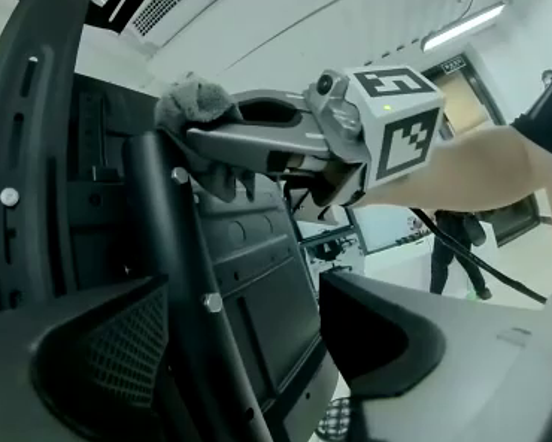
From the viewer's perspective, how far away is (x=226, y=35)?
1.117 m

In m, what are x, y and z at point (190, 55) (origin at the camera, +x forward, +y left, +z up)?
(1.181, 0.568, 1.102)

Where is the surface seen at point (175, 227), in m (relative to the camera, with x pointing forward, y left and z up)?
(0.147, 0.069, -0.006)

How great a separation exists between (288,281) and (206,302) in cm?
37.1

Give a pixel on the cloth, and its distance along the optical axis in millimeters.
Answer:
(193, 103), 119 millimeters

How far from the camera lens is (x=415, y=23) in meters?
1.848

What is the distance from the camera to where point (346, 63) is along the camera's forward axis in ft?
7.858

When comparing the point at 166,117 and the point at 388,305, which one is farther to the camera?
the point at 166,117

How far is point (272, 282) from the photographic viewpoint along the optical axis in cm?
45.0

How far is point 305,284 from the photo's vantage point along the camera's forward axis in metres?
0.563

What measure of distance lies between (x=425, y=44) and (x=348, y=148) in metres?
2.669

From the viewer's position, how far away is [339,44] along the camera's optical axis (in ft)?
6.403

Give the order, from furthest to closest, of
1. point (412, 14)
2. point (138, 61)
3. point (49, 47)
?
point (412, 14) → point (138, 61) → point (49, 47)

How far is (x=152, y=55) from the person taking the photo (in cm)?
108.6

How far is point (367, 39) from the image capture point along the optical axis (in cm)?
199.9

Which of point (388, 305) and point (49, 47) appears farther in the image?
point (49, 47)

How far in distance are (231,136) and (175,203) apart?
6.2 cm

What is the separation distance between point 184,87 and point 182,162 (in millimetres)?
57
